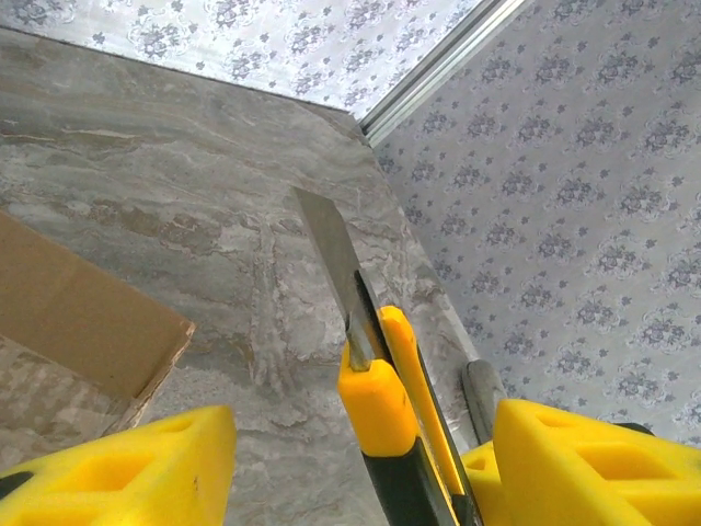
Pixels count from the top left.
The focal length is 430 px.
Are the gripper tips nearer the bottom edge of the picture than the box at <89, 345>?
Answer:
yes
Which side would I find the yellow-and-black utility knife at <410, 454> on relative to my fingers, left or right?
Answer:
right
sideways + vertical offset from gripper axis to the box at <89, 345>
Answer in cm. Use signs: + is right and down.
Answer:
-10.2, 2.5
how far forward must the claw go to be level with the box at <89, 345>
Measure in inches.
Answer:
2.4
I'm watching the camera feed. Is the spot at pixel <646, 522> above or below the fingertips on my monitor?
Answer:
below
